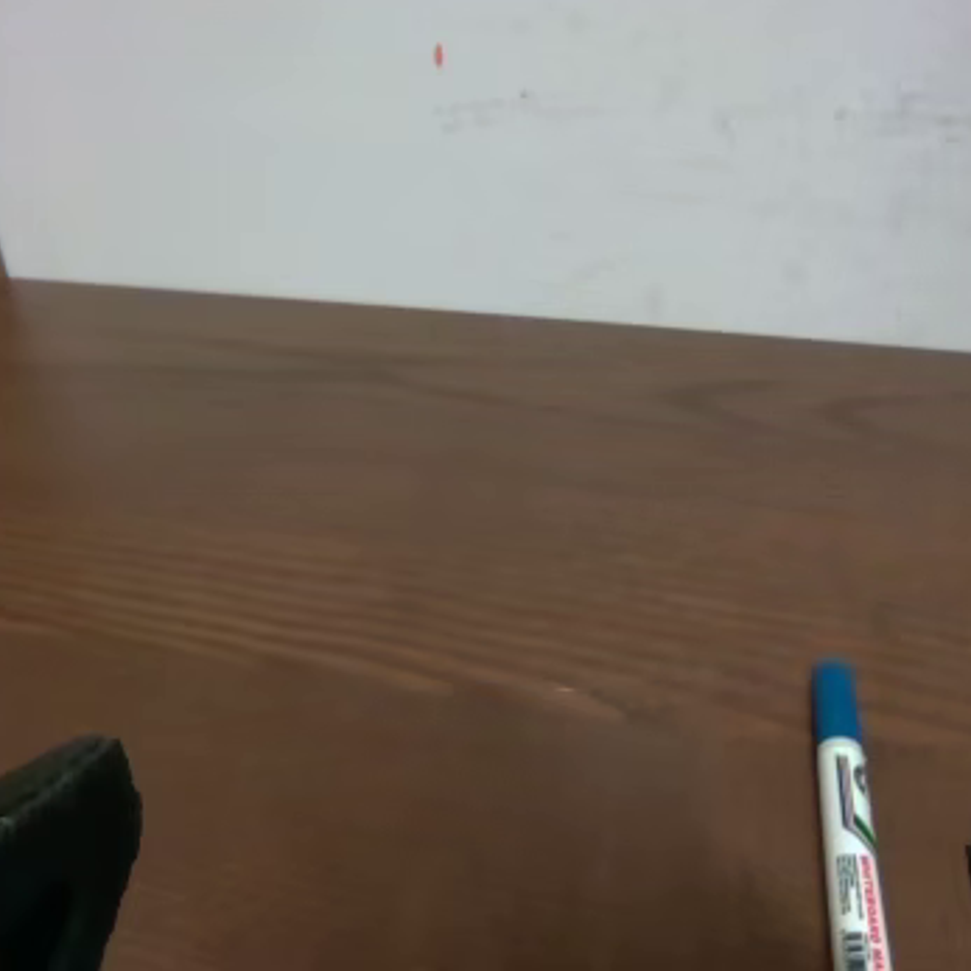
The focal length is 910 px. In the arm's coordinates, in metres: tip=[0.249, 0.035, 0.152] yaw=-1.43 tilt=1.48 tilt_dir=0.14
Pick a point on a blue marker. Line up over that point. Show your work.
Blue marker: pixel (852, 843)
Going straight down, the gripper lands: below the picture
Error right in the picture: about 0.089 m
Error up in the picture: about 0.103 m
Picture right, in the arm's axes = (cos(yaw), sin(yaw)) = (cos(-1.43), sin(-1.43)) = (0.140, -0.990)
Picture up, in the arm's axes = (-sin(yaw), cos(yaw)) = (0.990, 0.140)
Move = error right * picture right + error up * picture up = 0.089 * (0.140, -0.990) + 0.103 * (0.990, 0.140) = (0.114, -0.074) m
Goal = tip + move = (0.249, 0.035) + (0.114, -0.074) = (0.363, -0.039) m
Distance to move = sqrt(0.114^2 + (-0.074)^2) = 0.136 m
Lined up to begin with (within 0.02 m)? 0.136 >= 0.02, so no
